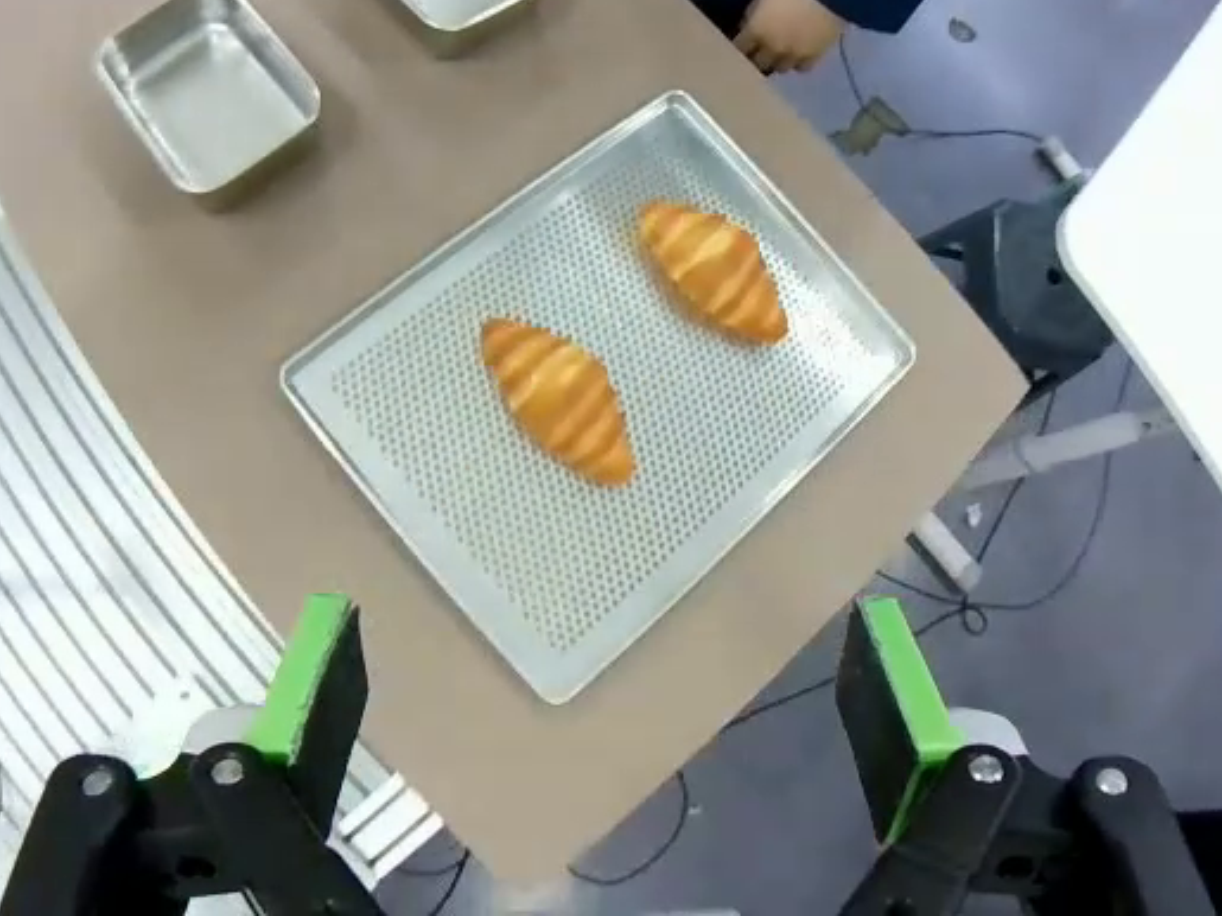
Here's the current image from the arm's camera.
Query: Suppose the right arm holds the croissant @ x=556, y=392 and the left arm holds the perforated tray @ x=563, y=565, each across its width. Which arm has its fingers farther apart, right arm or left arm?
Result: Left arm.
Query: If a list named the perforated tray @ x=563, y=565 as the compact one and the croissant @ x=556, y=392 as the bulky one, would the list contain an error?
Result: Yes.
